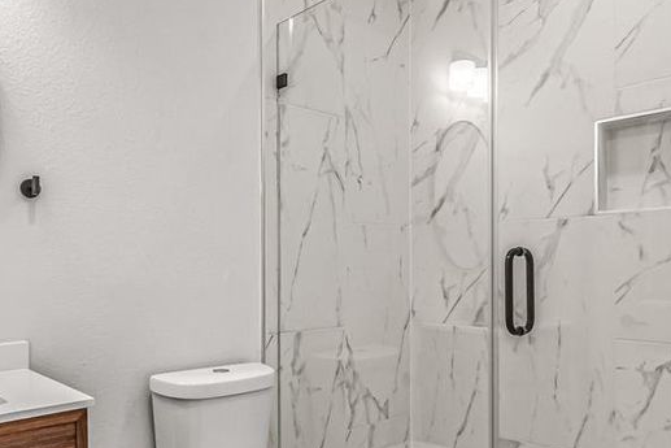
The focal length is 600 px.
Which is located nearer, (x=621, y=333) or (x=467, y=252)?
(x=467, y=252)

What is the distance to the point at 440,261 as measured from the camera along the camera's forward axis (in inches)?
73.7

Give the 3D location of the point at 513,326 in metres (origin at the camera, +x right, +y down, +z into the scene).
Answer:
(0.65, 0.39, 2.33)

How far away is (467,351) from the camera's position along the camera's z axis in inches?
71.1

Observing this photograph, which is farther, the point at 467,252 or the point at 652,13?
the point at 652,13

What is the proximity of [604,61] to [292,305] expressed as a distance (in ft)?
4.50

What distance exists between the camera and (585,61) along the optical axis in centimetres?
231

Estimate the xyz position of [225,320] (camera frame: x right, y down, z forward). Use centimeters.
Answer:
(-40, 34, 210)

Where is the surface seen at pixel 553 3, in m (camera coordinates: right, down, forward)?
(0.79, -0.80, 2.41)

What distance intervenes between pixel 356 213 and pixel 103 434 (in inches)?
42.3

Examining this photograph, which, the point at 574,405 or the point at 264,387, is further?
the point at 574,405

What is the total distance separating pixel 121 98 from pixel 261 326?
942 millimetres

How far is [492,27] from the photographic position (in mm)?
1715

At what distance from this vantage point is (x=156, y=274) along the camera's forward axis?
1.91 metres

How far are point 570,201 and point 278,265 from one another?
107 centimetres

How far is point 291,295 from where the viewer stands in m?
2.18

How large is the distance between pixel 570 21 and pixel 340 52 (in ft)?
2.84

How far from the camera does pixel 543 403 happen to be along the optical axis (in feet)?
7.56

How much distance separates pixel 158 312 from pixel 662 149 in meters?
1.74

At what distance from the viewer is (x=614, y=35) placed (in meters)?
2.25

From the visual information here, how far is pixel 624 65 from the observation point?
7.27 feet
